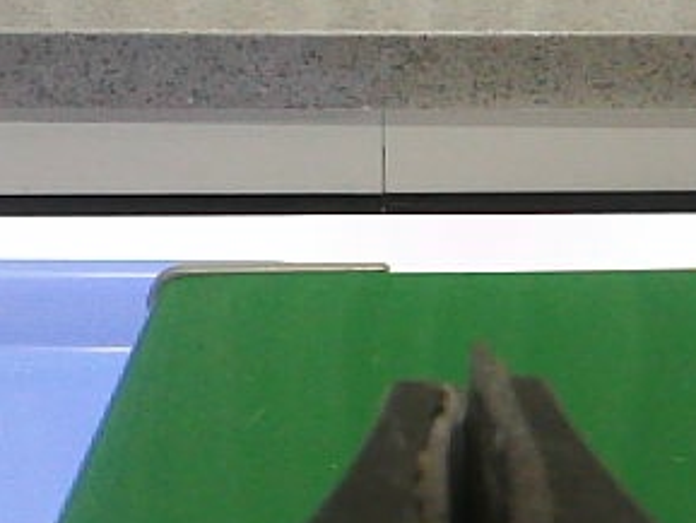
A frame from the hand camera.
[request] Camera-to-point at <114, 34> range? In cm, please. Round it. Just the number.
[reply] 56
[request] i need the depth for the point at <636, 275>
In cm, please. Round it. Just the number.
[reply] 39
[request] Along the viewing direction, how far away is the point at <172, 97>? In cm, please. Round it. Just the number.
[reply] 57
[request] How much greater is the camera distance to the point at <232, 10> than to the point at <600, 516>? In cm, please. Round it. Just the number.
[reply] 50
